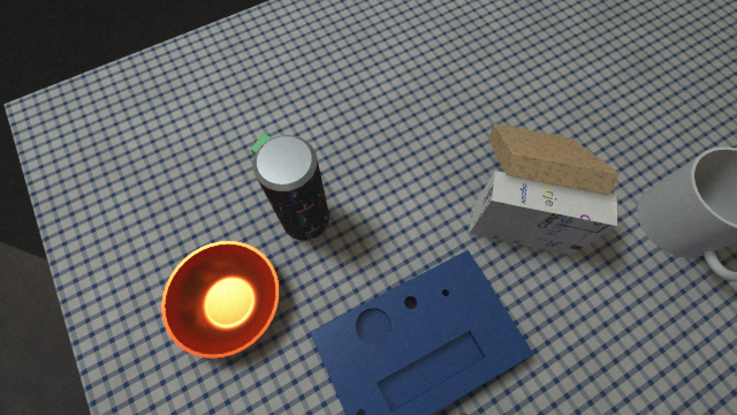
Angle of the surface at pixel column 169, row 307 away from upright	32 deg
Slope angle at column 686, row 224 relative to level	90 deg
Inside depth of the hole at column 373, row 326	9 mm
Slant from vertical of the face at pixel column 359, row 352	90 deg
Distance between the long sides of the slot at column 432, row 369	27 mm
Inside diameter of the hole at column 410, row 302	13 mm
